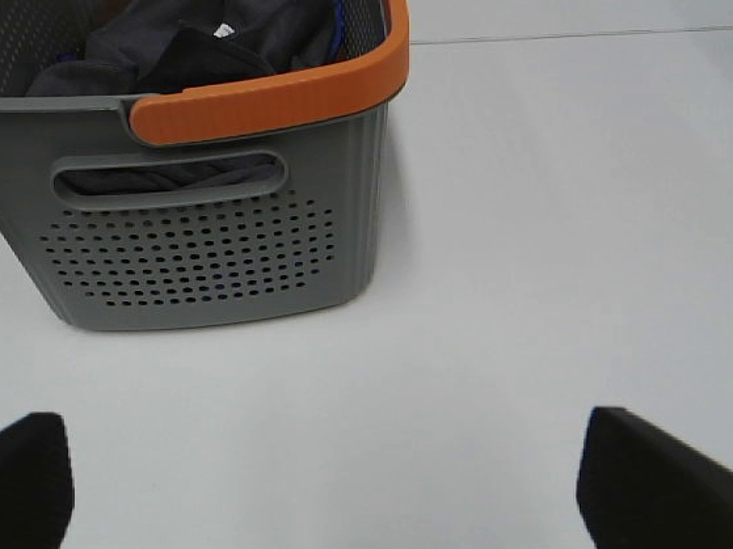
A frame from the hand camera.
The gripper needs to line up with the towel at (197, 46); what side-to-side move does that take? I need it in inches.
Just about 3.6 inches left.
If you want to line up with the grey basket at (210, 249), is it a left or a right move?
Should be left.
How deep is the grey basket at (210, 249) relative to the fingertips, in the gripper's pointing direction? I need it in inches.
About 10.4 inches.
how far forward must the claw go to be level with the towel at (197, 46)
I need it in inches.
Estimated 16.8 inches.
